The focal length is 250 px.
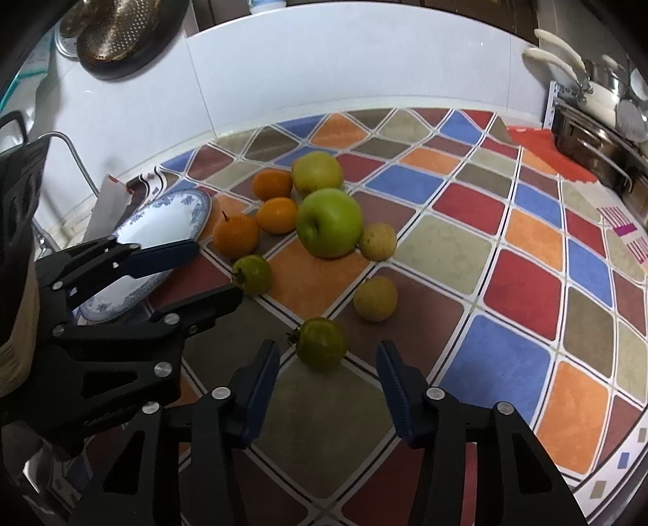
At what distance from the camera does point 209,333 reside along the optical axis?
161 millimetres

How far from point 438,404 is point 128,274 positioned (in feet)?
0.583

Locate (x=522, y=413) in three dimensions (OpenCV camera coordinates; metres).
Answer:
(0.113, 0.078, 0.096)

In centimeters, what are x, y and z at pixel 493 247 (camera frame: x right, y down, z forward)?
(14.0, -2.6, 17.6)

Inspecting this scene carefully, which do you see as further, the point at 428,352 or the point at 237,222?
the point at 237,222

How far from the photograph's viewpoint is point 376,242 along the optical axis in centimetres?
16.7

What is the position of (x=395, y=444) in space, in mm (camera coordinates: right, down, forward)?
(34, 85, 104)

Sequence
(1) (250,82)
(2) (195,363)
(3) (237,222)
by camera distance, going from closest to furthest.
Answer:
(2) (195,363) → (3) (237,222) → (1) (250,82)

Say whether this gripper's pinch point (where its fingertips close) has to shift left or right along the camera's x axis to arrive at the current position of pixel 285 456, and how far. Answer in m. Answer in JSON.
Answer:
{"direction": "left", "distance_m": 0.023}

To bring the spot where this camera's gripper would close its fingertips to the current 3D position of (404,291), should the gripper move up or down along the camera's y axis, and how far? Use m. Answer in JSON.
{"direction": "up", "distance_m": 0.027}

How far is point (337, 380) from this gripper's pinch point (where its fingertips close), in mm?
21

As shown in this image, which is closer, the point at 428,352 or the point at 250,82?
the point at 428,352

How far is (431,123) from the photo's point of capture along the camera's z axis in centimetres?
33.5

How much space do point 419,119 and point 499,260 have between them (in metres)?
0.298

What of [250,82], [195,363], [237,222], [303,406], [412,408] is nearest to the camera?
[412,408]

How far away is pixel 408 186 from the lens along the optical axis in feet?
0.798

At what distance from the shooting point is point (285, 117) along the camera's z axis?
0.340m

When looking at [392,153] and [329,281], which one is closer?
[329,281]

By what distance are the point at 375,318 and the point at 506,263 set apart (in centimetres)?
12.4

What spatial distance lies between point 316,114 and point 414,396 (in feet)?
1.309

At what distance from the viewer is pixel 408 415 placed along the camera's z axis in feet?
0.222

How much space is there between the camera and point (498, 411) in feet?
0.197

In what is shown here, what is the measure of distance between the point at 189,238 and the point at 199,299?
13.8cm

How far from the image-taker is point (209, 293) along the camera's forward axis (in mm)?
120

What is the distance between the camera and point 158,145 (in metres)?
0.327

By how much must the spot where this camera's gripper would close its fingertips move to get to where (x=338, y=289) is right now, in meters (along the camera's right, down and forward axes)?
(0.007, -0.029, 0.042)

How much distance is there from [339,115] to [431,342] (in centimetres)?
35.1
